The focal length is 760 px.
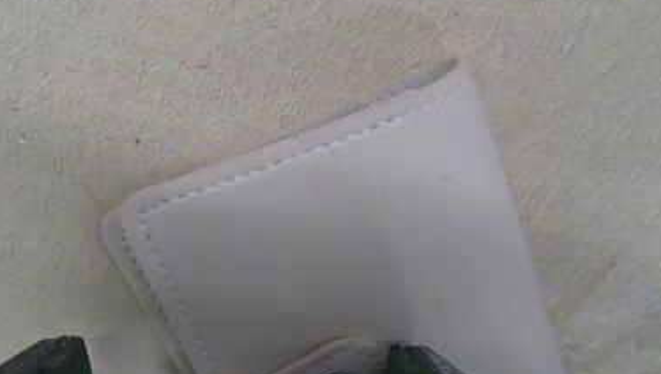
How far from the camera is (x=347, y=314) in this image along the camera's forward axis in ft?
0.530

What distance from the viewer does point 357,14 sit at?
152 millimetres

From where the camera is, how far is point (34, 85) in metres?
0.143

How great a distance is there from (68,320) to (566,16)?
0.122 metres

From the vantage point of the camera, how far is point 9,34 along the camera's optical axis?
139mm

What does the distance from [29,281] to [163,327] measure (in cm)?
3.0

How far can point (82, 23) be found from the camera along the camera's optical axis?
0.142 metres

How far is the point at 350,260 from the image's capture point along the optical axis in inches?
6.25

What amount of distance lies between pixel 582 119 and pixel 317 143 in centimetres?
5.9

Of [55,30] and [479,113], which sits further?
[479,113]

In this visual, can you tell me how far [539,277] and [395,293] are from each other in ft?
0.126

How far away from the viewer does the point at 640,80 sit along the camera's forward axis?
16.9 cm

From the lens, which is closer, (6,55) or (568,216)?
(6,55)

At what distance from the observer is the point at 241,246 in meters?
0.153

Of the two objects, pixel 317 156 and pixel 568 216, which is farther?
pixel 568 216

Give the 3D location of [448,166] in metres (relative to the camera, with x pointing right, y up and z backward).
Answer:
(0.024, 0.004, -0.160)

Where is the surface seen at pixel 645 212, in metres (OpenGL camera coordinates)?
(0.072, -0.006, -0.180)

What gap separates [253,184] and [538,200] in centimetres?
6.5

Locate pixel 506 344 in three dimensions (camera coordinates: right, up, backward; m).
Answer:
(0.040, -0.037, -0.177)

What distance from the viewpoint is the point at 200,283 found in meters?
0.154

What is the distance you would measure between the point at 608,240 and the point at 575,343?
0.027 m
